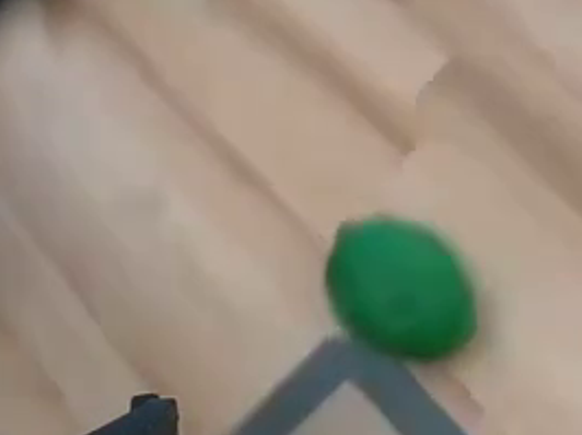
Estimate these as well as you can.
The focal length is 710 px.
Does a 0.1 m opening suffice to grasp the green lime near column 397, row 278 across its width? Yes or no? Yes.
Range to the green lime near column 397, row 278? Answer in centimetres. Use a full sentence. The green lime near column 397, row 278 has a depth from the camera of 35.3 cm.
